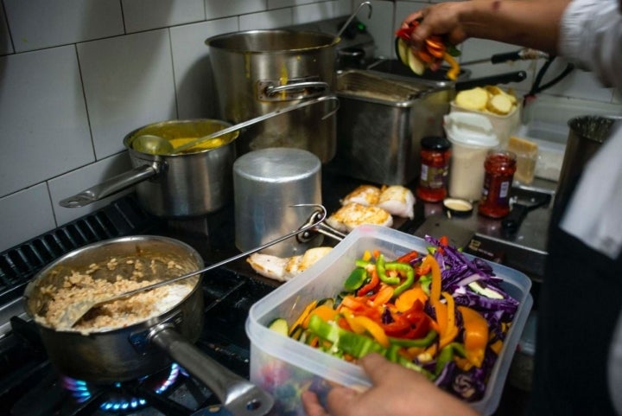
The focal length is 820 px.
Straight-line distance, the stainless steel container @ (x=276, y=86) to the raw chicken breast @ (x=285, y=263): 32 centimetres.
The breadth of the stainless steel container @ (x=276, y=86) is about 27 centimetres.
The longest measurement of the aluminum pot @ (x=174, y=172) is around 31 centimetres.
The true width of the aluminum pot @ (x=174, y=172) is 17 centimetres.
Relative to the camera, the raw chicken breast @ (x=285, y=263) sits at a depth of 141 centimetres.
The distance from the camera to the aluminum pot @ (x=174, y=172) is 140 centimetres.
